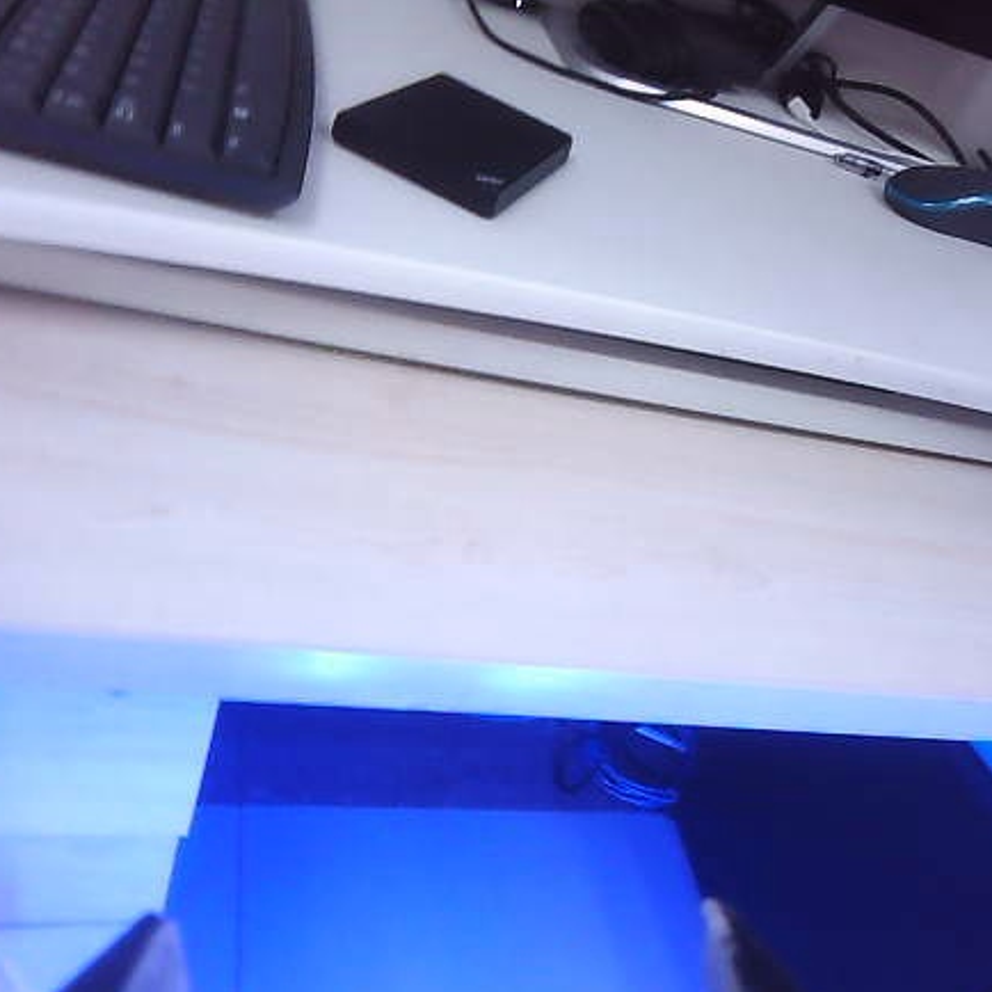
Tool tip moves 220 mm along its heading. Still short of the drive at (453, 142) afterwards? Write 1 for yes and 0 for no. 1
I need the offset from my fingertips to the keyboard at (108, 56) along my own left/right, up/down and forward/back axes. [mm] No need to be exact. 152 mm to the left, 40 mm up and 354 mm forward.
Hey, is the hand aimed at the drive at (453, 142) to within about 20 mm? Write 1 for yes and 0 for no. 0
